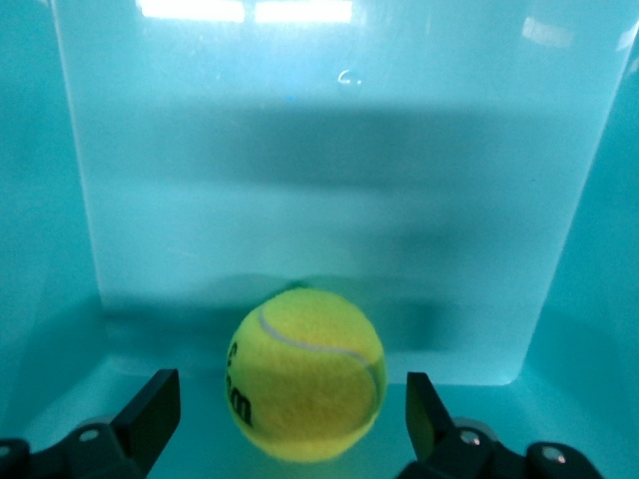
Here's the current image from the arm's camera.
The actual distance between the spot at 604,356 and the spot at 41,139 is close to 9.3 inches.
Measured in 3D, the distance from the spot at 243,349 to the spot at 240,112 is 3.7 inches.
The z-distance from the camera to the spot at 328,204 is 6.7 inches.
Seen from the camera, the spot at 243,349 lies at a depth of 6.0 inches.
